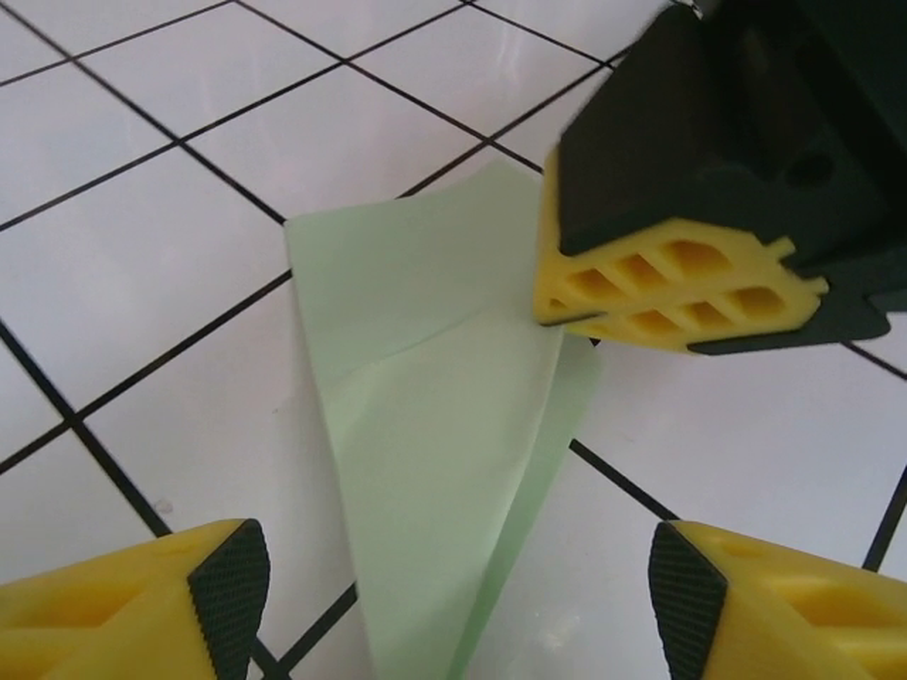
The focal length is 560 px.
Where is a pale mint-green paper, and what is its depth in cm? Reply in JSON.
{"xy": [455, 400], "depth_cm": 17.8}
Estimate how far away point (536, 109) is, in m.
0.279
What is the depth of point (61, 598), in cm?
6.9
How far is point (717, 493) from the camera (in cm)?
16.5
